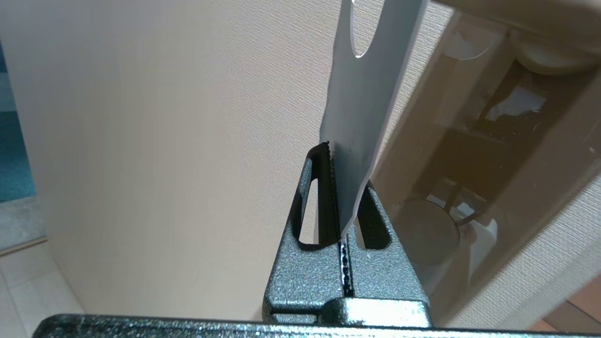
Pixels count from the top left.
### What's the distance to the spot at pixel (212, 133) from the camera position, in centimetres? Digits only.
26.0

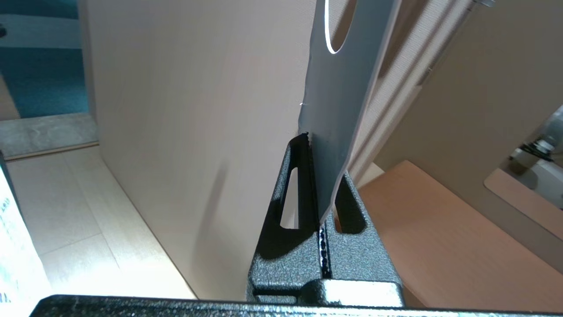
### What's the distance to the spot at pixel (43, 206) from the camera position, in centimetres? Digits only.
93.0

